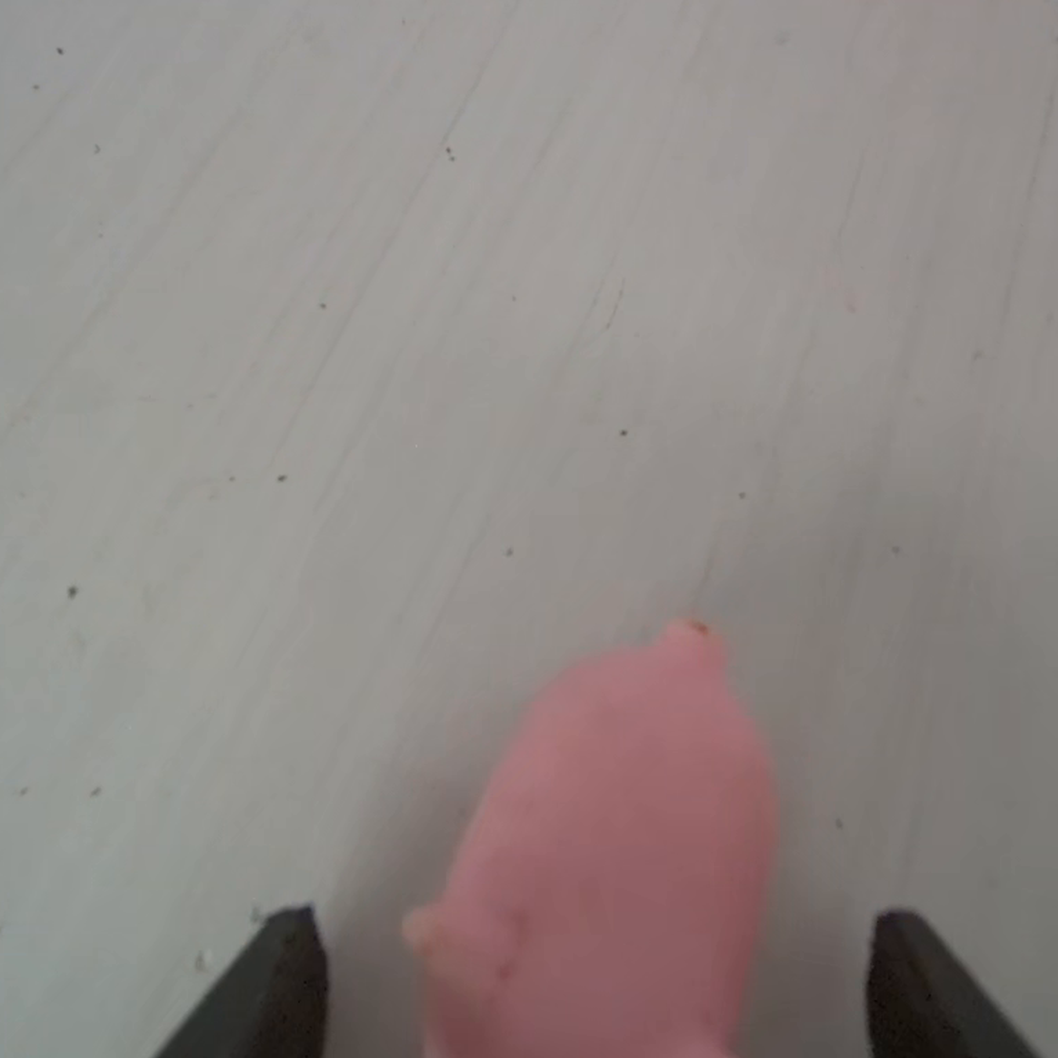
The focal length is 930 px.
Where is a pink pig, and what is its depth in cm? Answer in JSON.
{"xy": [611, 913], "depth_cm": 7.9}
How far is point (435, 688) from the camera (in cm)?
11.1
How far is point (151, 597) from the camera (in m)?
0.114
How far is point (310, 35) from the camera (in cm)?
15.0
